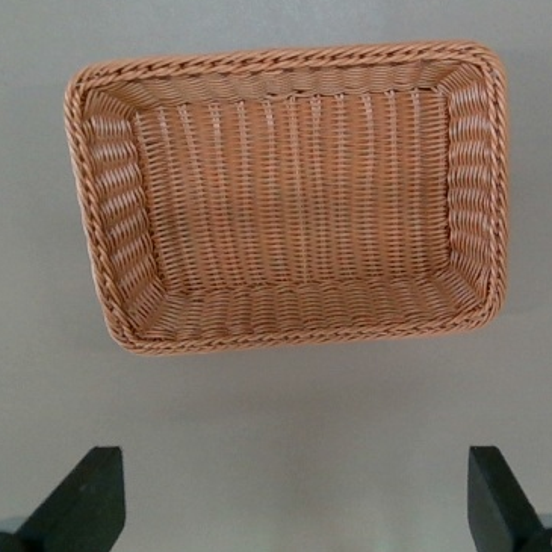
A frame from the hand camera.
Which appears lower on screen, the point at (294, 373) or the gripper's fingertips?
The gripper's fingertips
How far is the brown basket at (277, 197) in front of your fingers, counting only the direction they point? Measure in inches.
Roughly 14.6in
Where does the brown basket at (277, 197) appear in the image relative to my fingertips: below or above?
Above
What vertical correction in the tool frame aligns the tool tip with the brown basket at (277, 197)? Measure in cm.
6.6cm up
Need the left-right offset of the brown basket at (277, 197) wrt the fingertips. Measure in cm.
4.1cm to the left
